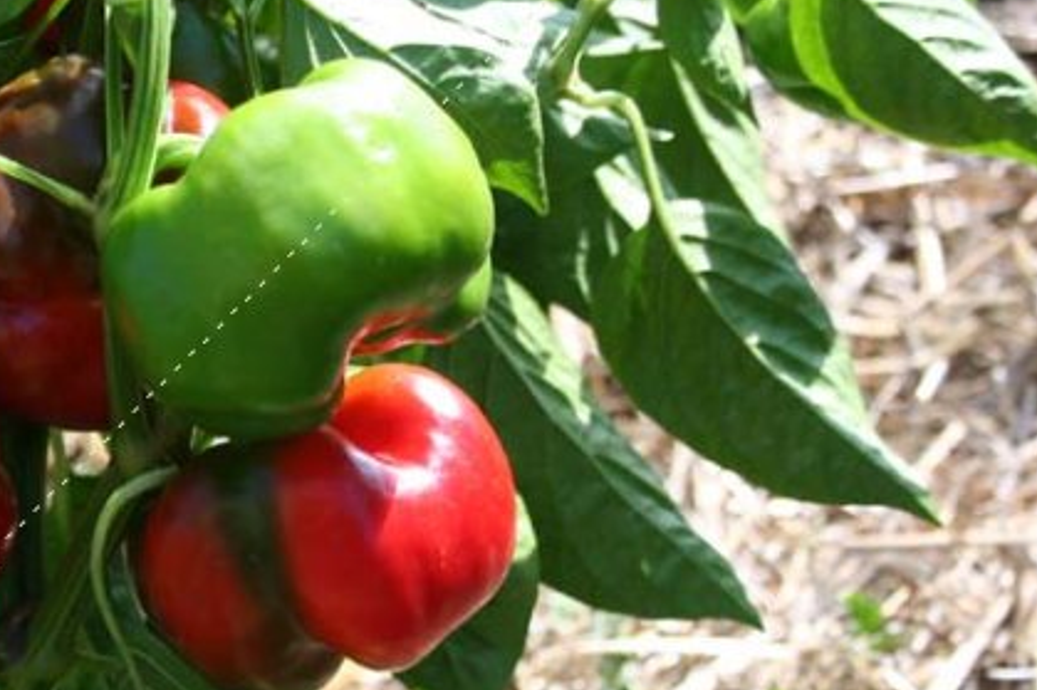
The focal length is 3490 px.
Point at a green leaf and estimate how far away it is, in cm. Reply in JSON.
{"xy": [585, 476], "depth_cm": 86.0}
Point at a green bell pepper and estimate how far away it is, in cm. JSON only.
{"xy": [303, 253], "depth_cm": 70.5}
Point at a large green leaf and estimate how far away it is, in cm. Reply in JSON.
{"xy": [743, 359], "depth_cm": 84.6}
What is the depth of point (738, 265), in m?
0.850
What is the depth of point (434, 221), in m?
0.713
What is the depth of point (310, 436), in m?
0.760
